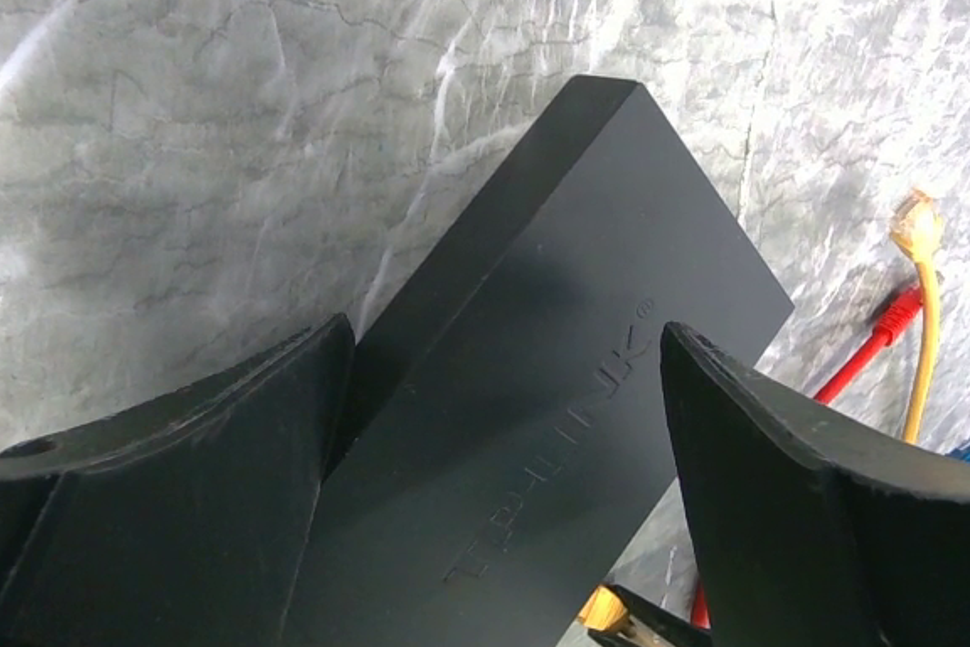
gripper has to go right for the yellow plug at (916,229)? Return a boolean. True
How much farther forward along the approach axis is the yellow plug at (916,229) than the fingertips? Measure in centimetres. 9.7
